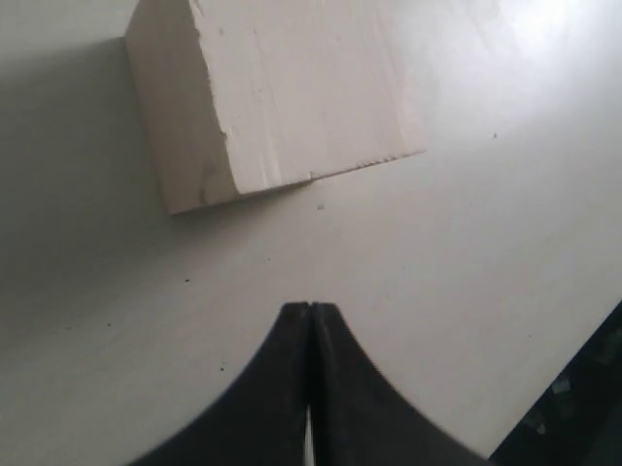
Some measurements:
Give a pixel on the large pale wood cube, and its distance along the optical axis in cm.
(267, 92), 14.3 centimeters
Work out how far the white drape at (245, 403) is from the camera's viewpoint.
Not visible
